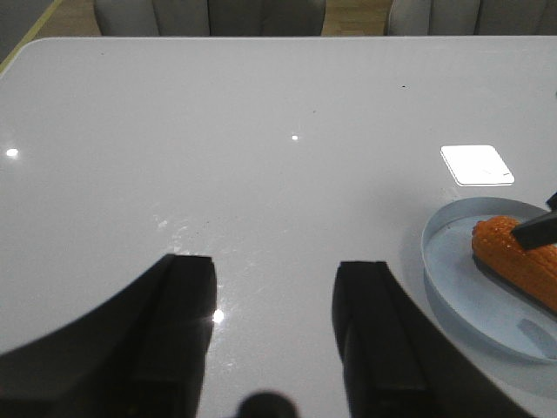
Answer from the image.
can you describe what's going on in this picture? two dark gripper fingers reach in from the bottom over a mostly empty, shiny white table. on the right there's a pale round plate with an orange item on it, a small white square sits just behind it, and another dark gripper-like part pokes in from the right edge. some grey chairs are lined up along the far side.
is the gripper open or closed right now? the gripper is open, with a clear gap between its two fingers.
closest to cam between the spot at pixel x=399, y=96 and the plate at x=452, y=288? plate at x=452, y=288
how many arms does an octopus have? an octopus has eight arms.
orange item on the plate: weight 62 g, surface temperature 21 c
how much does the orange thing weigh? it weighs 62 g.
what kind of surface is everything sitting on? a glossy white table
